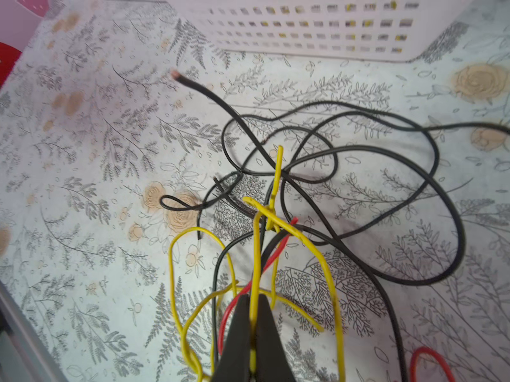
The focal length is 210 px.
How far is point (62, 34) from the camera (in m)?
0.379
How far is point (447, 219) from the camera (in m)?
0.137
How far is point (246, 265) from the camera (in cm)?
17.2
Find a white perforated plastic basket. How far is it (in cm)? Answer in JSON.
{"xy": [383, 31], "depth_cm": 13.8}
